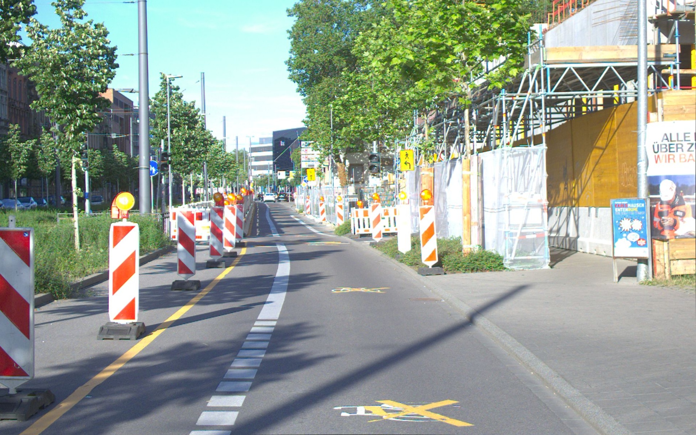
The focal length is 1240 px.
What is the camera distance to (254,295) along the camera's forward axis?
18300 mm

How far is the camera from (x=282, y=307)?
54.0ft

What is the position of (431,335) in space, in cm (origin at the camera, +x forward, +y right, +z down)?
(1342, 93, 131)

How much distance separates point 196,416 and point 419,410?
61.5 inches

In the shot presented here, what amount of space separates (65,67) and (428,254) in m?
8.99

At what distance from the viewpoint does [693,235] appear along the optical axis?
60.1 feet

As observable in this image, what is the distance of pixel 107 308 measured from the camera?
52.6 feet

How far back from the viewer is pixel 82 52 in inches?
1093

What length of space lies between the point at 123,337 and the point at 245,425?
516 cm

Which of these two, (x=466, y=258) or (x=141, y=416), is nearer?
(x=141, y=416)

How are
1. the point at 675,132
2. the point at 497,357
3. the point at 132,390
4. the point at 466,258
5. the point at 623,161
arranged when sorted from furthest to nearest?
the point at 623,161 > the point at 466,258 > the point at 675,132 > the point at 497,357 > the point at 132,390

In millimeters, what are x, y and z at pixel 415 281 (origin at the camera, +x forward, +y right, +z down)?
(21458, 1214, 1181)

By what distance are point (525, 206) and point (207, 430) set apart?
15814 millimetres

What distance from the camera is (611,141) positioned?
1023 inches

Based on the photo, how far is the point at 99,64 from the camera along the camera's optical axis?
2771 cm

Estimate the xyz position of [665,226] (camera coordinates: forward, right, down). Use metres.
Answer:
(18.47, 4.75, 0.20)

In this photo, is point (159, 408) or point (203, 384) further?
point (203, 384)

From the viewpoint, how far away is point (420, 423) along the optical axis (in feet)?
27.1

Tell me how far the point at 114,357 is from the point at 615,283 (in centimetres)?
948

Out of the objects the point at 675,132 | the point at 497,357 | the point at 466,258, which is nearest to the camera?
the point at 497,357

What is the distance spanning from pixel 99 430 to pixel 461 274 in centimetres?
1429

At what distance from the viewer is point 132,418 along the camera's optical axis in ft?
27.3

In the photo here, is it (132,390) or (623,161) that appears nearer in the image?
(132,390)
